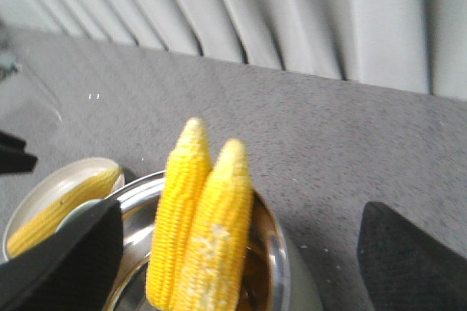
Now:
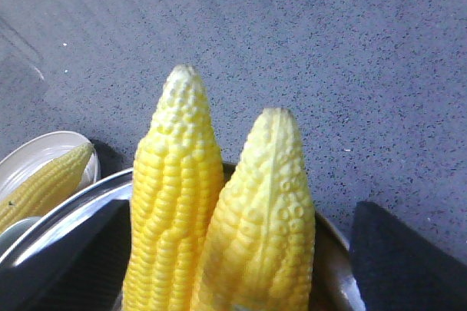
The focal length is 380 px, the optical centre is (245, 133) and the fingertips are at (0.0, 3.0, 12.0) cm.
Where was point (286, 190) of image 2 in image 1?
[239, 174]
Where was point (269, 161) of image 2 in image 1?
[232, 161]
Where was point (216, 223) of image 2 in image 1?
[206, 188]
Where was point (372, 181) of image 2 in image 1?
[307, 199]
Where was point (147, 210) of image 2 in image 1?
[174, 184]
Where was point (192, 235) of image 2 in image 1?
[193, 199]
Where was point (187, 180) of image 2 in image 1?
[194, 170]
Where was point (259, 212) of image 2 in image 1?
[226, 182]
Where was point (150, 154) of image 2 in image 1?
[177, 157]
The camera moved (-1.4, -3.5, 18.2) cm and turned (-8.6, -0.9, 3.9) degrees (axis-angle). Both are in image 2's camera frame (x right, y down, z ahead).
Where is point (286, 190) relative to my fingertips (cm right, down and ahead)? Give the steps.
In image 1: (239, 174)
Lens distortion: small
Without the rotation = (239, 174) rotated by (8.6, 0.9, -3.9) degrees = (246, 117)
Parallax in y = 117 − 190 = -73 px
Pixels from centre = 117 − 133 = -16 px
Depth = (focal length × move down − pixels from centre × move ahead) / parallax = (380 × (-3.5) − (-16) × 18.2) / (-73) = (-1330 − (-291.2)) / (-73) = -1038.8 / (-73) = 14.2 cm
Right of the camera = (x − centre x) × depth / focal length = (286 − 245) × 14.2 / 380 = 1.5 cm
Down from the camera = (y − centre y) × depth / focal length = (190 − 133) × 14.2 / 380 = 2.1 cm
From the fingertips = (right, down, depth) − fingertips = (1.5, 2.1, 14.2) − (0.0, 3.0, 12.0) = (1.5, -0.9, 2.2) cm
If I closed now, would that point be between the fingertips? no
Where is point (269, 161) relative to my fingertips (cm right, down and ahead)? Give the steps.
In image 1: (232, 161)
Lens distortion: small
Without the rotation = (232, 161) rotated by (8.6, 0.9, -3.9) degrees = (238, 105)
Parallax in y = 105 − 161 = -56 px
Pixels from centre = 105 − 133 = -28 px
Depth = (focal length × move down − pixels from centre × move ahead) / parallax = (380 × (-3.5) − (-28) × 18.2) / (-56) = (-1330 − (-509.6)) / (-56) = -820.4 / (-56) = 14.7 cm
Right of the camera = (x − centre x) × depth / focal length = (269 − 245) × 14.7 / 380 = 0.9 cm
Down from the camera = (y − centre y) × depth / focal length = (161 − 133) × 14.7 / 380 = 1.1 cm
From the fingertips = (right, down, depth) − fingertips = (0.9, 1.1, 14.7) − (0.0, 3.0, 12.0) = (0.9, -1.9, 2.7) cm
If I closed now, would that point be between the fingertips? no
